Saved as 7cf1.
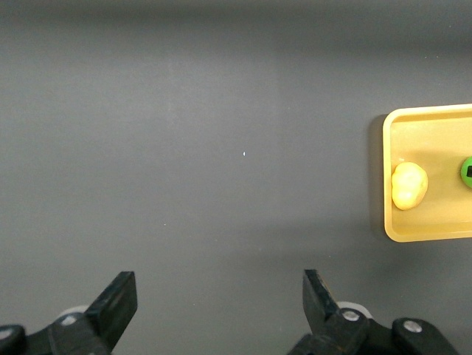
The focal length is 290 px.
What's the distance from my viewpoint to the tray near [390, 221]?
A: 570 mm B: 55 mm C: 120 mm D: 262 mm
A

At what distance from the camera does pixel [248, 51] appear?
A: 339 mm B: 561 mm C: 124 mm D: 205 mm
B

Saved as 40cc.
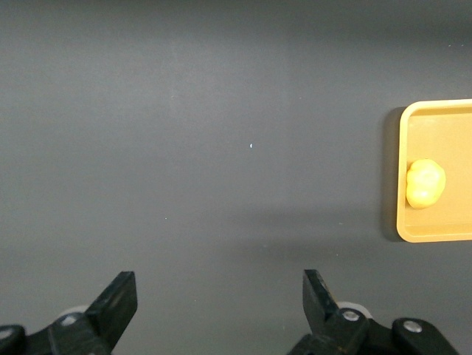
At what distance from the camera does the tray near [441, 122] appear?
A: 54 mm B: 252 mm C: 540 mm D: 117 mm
C

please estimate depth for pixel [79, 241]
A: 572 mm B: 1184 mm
A

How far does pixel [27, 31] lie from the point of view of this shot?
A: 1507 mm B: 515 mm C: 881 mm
B

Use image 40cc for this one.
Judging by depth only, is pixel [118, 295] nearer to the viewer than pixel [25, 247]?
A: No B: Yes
B

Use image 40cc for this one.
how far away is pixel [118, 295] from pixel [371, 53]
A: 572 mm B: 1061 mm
A

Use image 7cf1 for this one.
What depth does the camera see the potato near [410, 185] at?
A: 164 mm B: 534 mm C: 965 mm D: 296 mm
B

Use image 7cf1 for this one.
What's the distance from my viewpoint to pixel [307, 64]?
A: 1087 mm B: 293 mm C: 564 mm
C

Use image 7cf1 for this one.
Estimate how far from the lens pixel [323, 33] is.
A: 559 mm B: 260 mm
A

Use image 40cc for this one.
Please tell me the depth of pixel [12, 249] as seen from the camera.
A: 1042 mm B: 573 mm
B

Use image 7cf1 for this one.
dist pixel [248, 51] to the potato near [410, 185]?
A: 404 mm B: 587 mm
A

